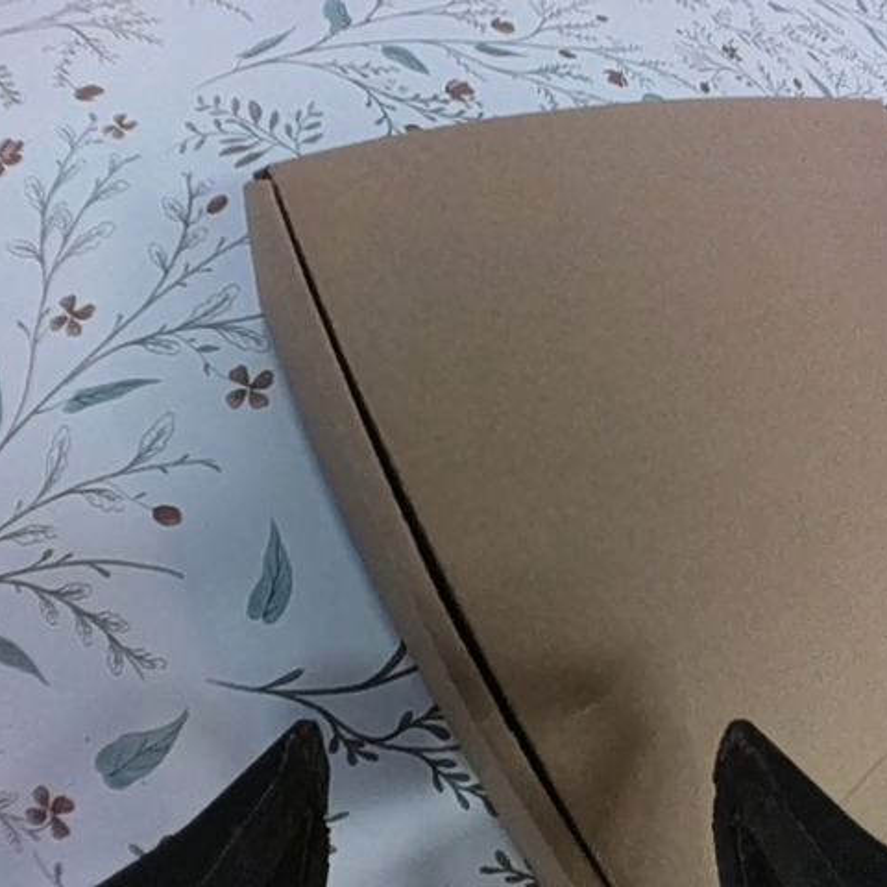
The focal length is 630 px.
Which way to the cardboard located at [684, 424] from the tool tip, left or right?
right
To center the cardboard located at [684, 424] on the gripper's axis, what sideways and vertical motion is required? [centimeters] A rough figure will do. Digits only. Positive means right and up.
[3, 3]
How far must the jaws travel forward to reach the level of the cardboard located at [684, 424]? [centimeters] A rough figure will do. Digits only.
6
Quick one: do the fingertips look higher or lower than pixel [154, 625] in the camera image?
lower
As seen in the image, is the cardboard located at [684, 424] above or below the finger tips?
above
